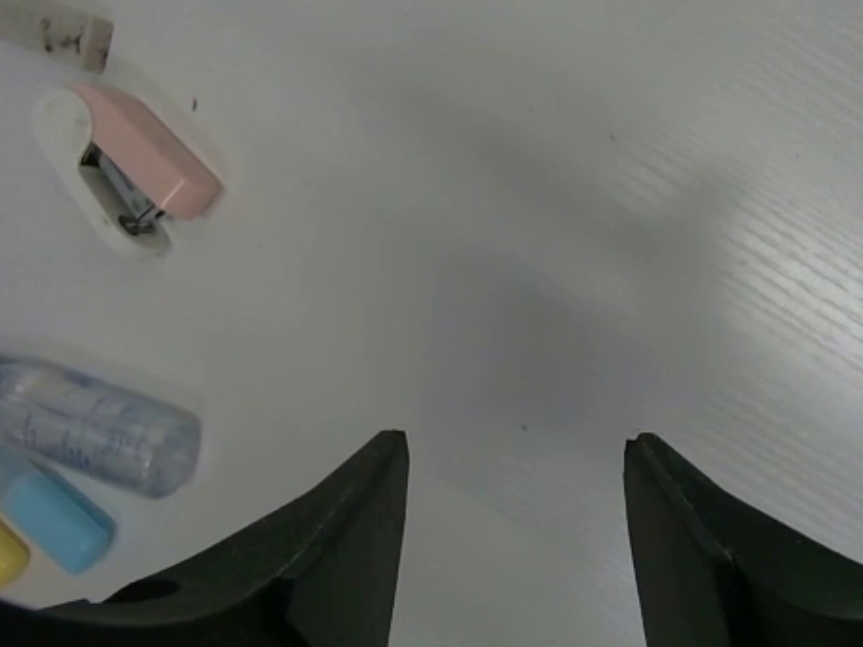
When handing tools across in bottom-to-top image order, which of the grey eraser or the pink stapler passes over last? the grey eraser
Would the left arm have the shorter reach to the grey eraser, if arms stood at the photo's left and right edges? yes
